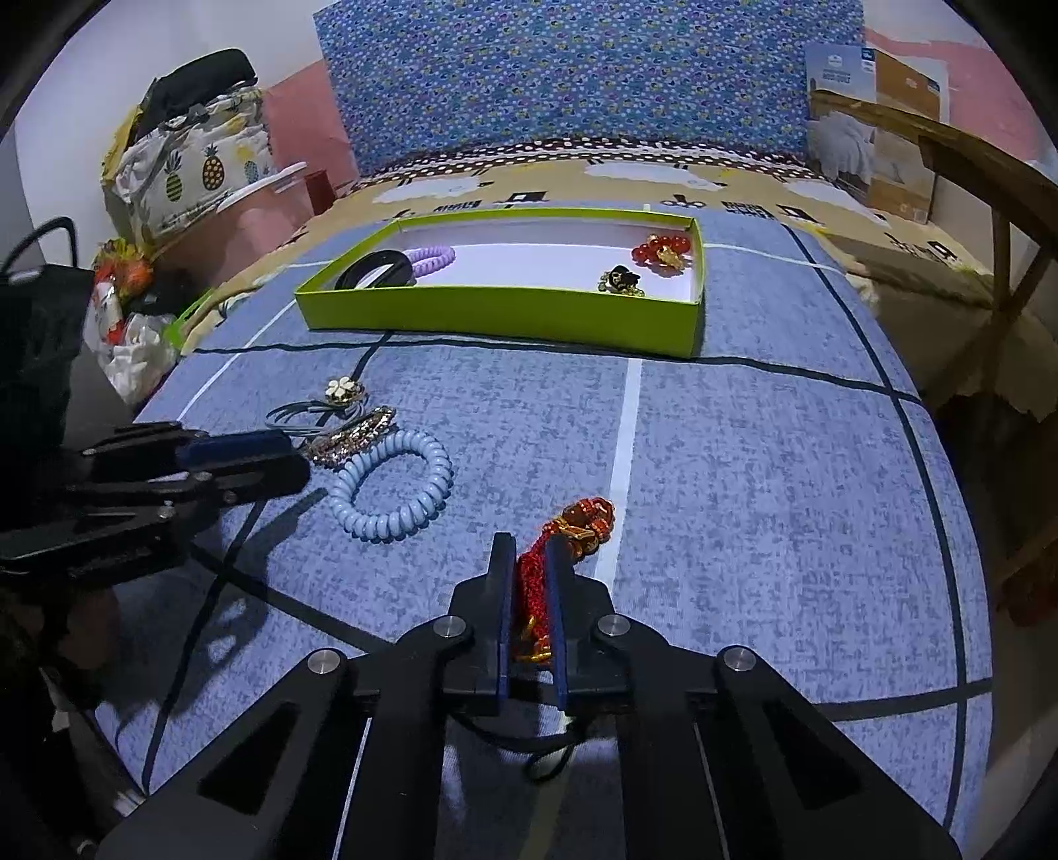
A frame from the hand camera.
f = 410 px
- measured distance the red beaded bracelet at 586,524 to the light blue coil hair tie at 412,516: 6 centimeters
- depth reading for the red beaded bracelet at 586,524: 14 centimeters
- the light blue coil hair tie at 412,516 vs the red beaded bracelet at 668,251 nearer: the light blue coil hair tie
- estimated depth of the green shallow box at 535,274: 28 centimeters
